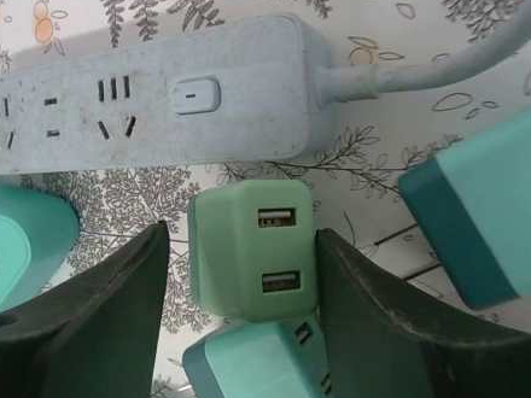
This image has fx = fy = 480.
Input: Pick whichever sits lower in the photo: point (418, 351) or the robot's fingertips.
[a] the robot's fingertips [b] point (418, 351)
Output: [b]
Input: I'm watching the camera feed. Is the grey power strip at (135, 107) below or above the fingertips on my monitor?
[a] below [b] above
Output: [b]
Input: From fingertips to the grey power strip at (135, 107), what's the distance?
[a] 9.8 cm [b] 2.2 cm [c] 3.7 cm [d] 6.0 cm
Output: [d]
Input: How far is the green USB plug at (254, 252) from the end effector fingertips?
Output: 1.7 cm.
